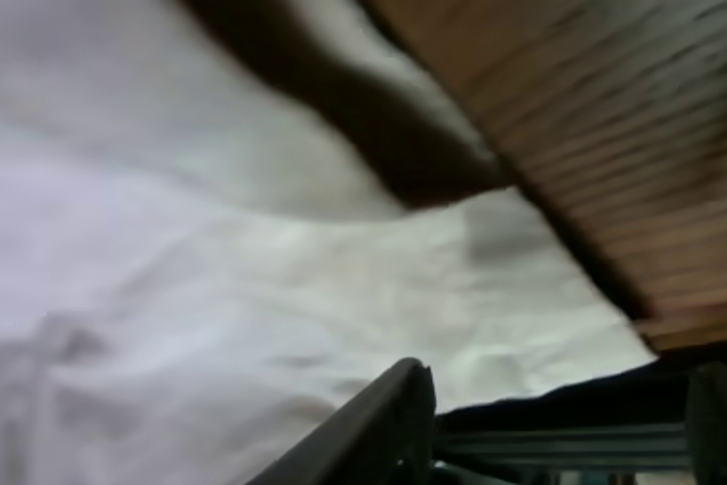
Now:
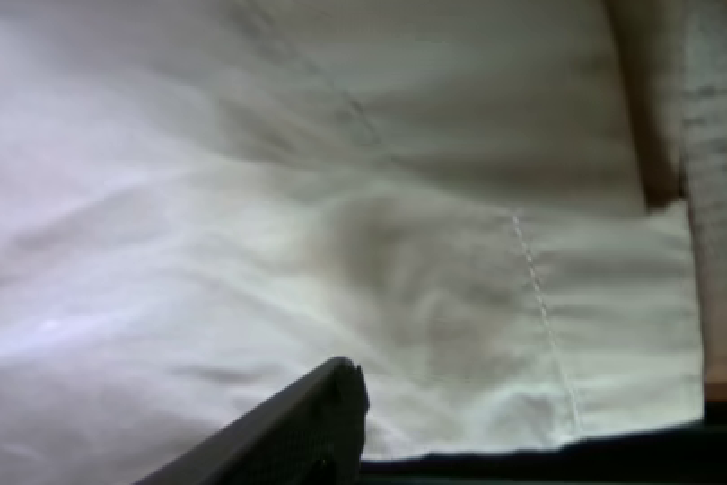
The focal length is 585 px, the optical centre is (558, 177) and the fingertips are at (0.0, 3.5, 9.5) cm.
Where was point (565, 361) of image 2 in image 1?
[504, 325]
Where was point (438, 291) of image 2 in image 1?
[392, 283]
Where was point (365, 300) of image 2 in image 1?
[352, 297]
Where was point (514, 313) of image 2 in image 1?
[446, 292]
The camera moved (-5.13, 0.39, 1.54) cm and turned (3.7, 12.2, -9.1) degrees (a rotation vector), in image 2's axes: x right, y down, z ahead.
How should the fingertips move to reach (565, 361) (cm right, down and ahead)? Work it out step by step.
Match in image 1: (504, 325)
Lens distortion: small
Corrected for the turn = (504, 325) rotated by (-3.7, -12.2, 9.1) degrees = (344, 353)
Shift in x = 344 - 565 = -221 px
Pixels from centre = 344 - 558 = -214 px
Depth = (focal length · move right - pixels from centre · move ahead) / shift = (585 · (-5.13) - (-214) · 1.54) / (-221) = (-3001.05 - (-329.56)) / (-221) = -2671.49 / (-221) = 12.1 cm
Right of the camera = (x - centre x) · depth / focal length = (565 - 558) · 12.1 / 585 = 0.1 cm
Down from the camera = (y - centre y) · depth / focal length = (361 - 177) · 12.1 / 585 = 3.8 cm
Offset = (right, down, depth) - fingertips = (0.1, 3.8, 12.1) - (0.0, 3.5, 9.5) = (0.1, 0.3, 2.6) cm
Between the fingers? no
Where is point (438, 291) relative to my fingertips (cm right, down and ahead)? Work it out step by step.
Match in image 1: (392, 283)
Lens distortion: small
Corrected for the turn = (392, 283) rotated by (-3.7, -12.2, 9.1) degrees = (223, 293)
Shift in x = 223 - 438 = -215 px
Pixels from centre = 223 - 558 = -335 px
Depth = (focal length · move right - pixels from centre · move ahead) / shift = (585 · (-5.13) - (-335) · 1.54) / (-215) = (-3001.05 - (-515.9)) / (-215) = -2485.15 / (-215) = 11.6 cm
Right of the camera = (x - centre x) · depth / focal length = (438 - 558) · 11.6 / 585 = -2.4 cm
Down from the camera = (y - centre y) · depth / focal length = (291 - 177) · 11.6 / 585 = 2.3 cm
Offset = (right, down, depth) - fingertips = (-2.4, 2.3, 11.6) - (0.0, 3.5, 9.5) = (-2.4, -1.2, 2.1) cm
Between the fingers? no
